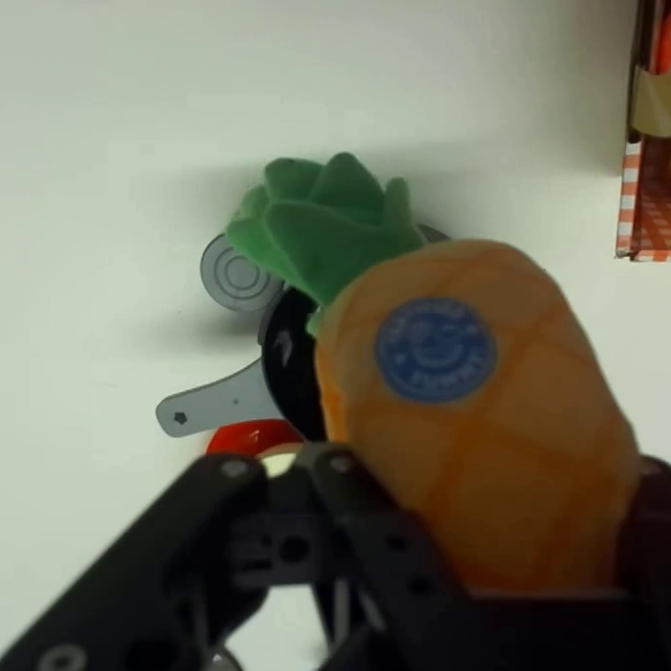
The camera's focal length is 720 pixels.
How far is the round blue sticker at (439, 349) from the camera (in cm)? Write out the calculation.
Real span ≈ 2.2 cm
Edge pixels: (375, 360), (494, 340)
Span in the image = sqrt((494 - 375)^2 + (360 - 340)^2) = 121 px
Depth = focal length * real span / span in the image = 720 * 2.2 / 121 = 13.1 cm
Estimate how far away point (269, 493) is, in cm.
11.8
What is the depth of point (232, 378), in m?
0.37
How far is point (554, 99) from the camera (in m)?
0.37
